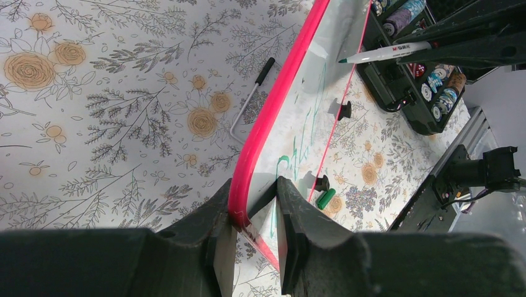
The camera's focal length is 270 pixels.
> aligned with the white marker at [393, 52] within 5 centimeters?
no
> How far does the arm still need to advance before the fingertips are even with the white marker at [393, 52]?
12.6 centimeters
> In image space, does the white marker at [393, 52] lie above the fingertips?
yes
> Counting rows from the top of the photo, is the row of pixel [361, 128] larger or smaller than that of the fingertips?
smaller
